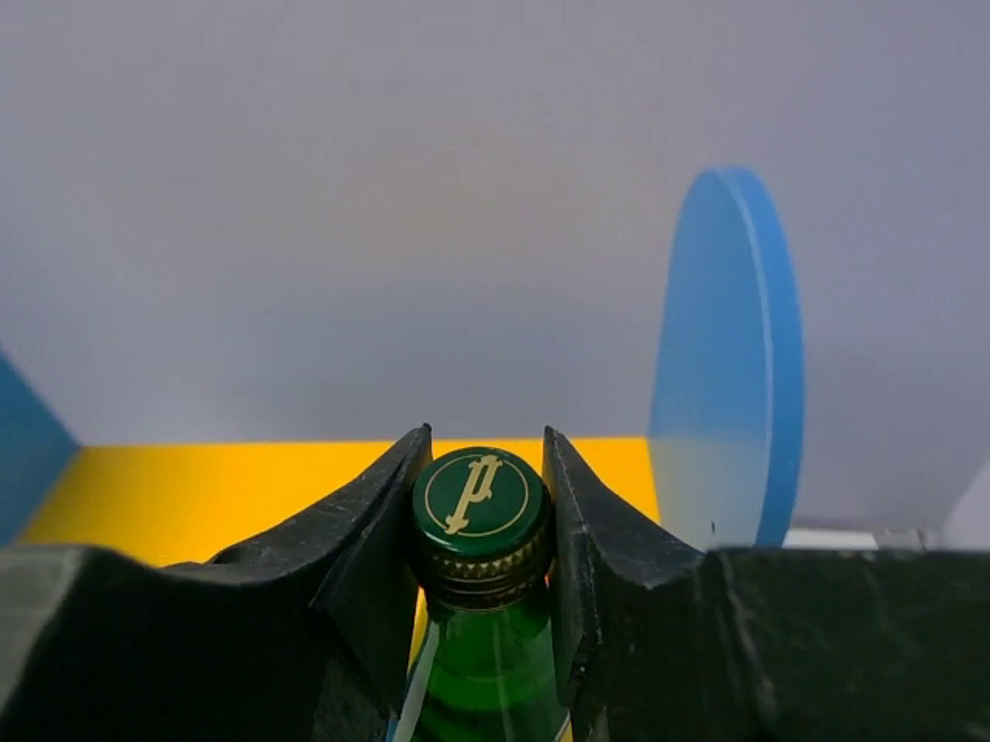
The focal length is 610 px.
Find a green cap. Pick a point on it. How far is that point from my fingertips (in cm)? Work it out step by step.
Where the fingertips would meet: at (485, 443), depth ≈ 14.9 cm
Green cap: at (483, 549), depth ≈ 10.2 cm
Ahead = object depth - fingertip depth = 10.2 - 14.9 = -4.7 cm
Right of the fingertips ≈ 0.1 cm
Down from the fingertips ≈ 1.2 cm
Distance = √(ahead² + right² + down²) = √((-4.7)² + 0.1² + 1.2²) = 4.9 cm
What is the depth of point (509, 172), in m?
0.48
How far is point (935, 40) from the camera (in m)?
0.39
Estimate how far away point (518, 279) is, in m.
0.55
